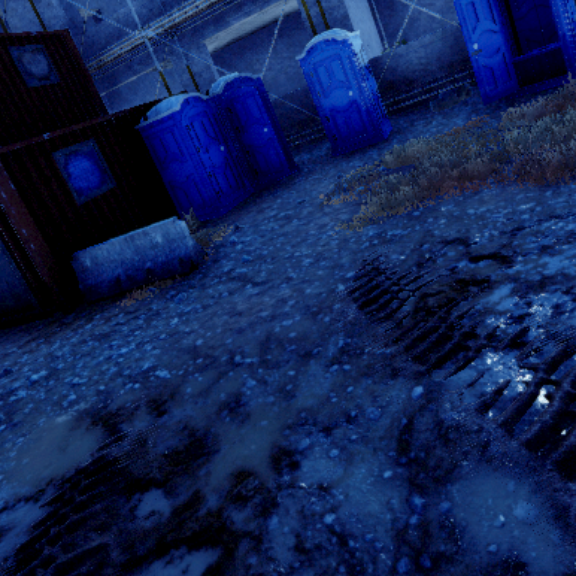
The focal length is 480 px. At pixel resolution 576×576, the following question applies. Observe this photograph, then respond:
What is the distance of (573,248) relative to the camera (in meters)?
3.58

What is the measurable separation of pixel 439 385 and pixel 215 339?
2.20 metres

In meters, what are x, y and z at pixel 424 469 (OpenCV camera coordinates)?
(0.67, 0.88, 2.62)

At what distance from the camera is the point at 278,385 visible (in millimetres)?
3655

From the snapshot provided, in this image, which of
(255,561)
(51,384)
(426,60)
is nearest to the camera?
(255,561)

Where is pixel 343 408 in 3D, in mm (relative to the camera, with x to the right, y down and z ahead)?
(338, 723, 3185)

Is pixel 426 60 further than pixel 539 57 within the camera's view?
Yes

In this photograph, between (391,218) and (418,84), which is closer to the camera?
(391,218)

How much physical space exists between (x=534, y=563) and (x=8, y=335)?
296 inches

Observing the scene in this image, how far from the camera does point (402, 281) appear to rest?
13.5 feet

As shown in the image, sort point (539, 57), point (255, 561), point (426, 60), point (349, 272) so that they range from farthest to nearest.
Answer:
point (426, 60)
point (539, 57)
point (349, 272)
point (255, 561)

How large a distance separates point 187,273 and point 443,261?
3.59m

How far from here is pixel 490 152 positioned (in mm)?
6224

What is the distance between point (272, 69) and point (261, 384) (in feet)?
62.4

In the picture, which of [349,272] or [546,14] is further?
[546,14]

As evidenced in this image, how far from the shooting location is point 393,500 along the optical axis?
2560mm

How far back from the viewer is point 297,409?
3371 millimetres

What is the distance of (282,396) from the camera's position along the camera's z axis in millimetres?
3555

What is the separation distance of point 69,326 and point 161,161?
394cm

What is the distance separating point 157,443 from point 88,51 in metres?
13.7

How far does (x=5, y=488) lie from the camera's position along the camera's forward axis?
363cm

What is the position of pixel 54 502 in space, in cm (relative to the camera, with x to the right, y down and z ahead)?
(-157, 140, 333)

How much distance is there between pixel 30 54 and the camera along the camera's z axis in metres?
9.92
